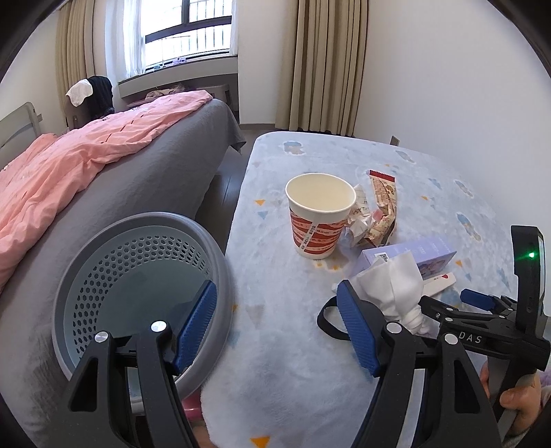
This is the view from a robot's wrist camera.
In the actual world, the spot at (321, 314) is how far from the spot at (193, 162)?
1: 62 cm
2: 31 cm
1
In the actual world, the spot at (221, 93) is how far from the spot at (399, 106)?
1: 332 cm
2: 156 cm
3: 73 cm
2
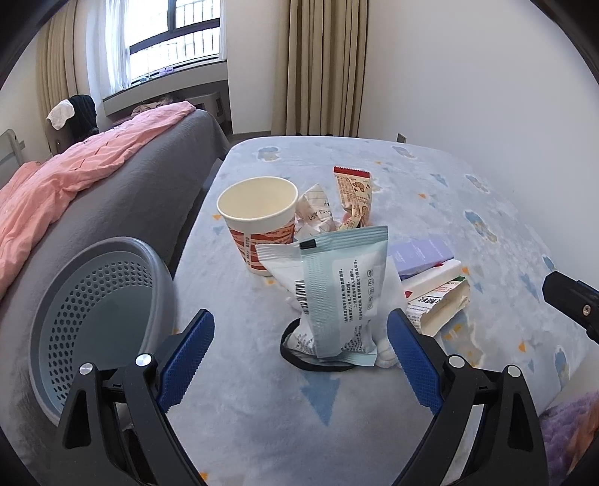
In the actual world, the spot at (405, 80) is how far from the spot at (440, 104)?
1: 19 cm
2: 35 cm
2
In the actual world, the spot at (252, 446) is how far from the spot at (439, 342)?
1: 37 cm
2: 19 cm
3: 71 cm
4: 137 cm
2
